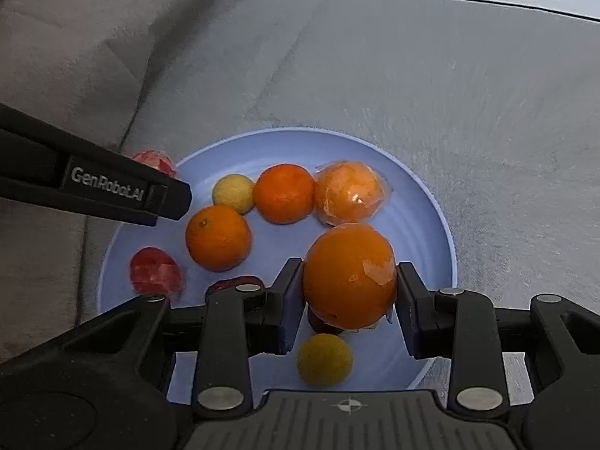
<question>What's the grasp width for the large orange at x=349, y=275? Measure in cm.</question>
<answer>2.8 cm</answer>
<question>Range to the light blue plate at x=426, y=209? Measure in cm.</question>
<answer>23.9 cm</answer>
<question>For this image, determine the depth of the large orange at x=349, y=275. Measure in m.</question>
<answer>0.126 m</answer>
